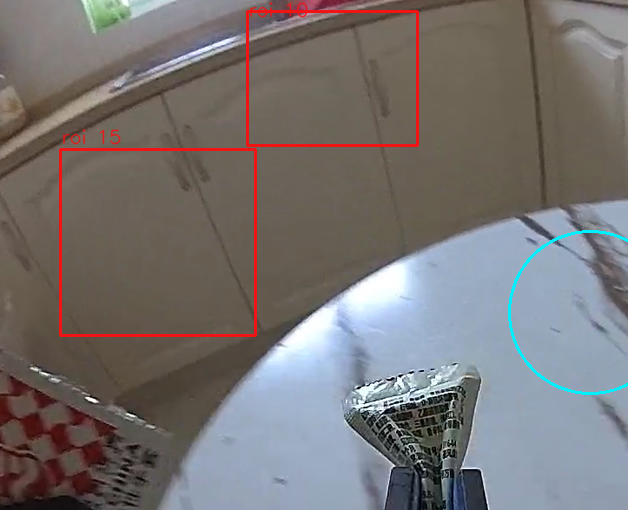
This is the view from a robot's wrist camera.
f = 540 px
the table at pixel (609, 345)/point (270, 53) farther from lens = point (270, 53)
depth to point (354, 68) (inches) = 46.4
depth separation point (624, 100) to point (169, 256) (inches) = 12.2
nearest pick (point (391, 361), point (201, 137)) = point (391, 361)
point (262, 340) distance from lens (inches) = 57.7
